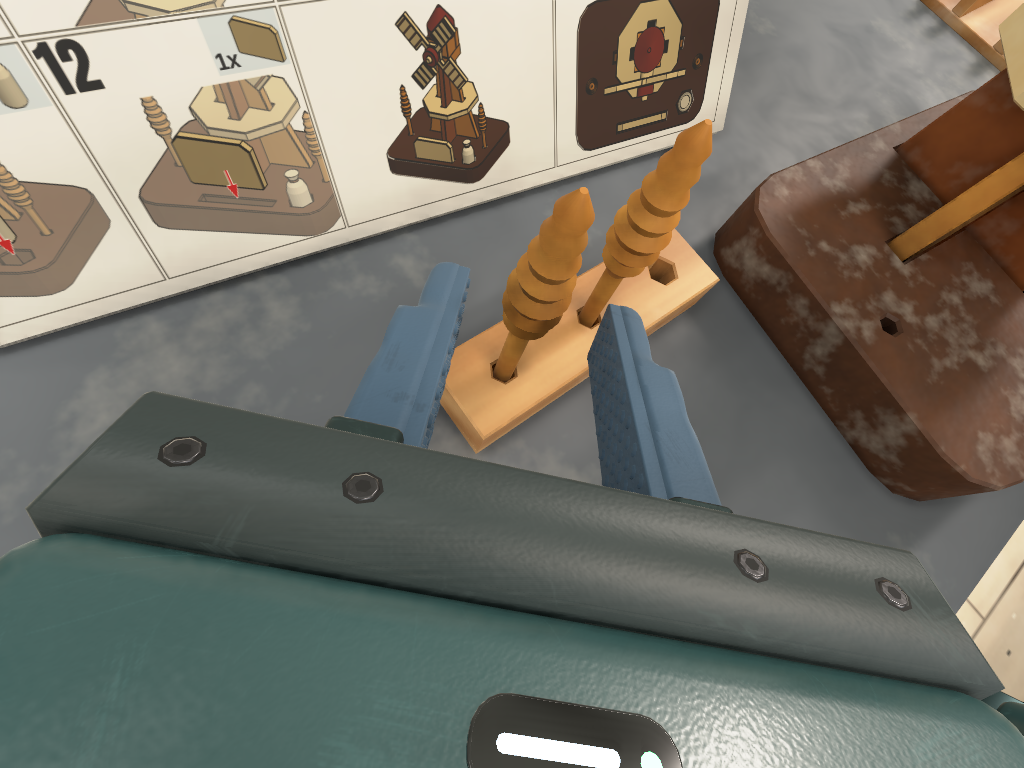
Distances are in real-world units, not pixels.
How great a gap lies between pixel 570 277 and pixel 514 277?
21mm

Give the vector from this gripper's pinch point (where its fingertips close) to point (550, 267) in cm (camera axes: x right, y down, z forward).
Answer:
(0.4, -0.9, -2.0)

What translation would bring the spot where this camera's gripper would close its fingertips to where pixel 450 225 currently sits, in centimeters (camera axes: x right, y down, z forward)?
(-3.9, -6.4, 11.7)

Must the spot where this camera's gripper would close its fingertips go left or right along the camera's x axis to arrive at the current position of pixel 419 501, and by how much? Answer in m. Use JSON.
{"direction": "left", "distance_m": 0.017}

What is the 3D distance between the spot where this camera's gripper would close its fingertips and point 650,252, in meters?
0.05

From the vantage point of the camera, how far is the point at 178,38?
0.576 ft

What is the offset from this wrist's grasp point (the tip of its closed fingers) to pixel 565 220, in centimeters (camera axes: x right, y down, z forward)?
(0.7, -1.7, -3.4)

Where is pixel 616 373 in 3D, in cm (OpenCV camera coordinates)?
(2.6, -0.3, 12.2)

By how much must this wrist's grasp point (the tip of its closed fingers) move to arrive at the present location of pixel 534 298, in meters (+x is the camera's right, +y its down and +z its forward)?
(0.000, -0.003, -0.008)

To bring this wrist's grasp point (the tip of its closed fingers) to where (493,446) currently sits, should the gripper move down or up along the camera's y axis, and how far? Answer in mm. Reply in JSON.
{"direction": "down", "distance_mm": 50}

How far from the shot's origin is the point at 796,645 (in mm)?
57

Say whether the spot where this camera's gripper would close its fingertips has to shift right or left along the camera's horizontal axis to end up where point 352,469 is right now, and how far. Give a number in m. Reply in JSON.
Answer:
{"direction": "left", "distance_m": 0.026}

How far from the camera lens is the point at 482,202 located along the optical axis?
10.85 inches

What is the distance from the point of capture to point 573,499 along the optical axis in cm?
6.6

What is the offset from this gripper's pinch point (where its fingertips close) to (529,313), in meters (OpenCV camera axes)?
(-0.001, 0.000, -0.003)

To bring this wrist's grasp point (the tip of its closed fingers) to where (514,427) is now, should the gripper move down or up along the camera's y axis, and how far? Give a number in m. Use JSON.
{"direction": "down", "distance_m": 0.042}

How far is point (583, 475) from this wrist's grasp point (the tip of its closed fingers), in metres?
0.11

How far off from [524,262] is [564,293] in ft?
0.05

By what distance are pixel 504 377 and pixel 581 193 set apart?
0.11 m

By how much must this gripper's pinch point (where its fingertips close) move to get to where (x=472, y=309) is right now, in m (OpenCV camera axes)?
(-0.026, -0.016, 0.101)
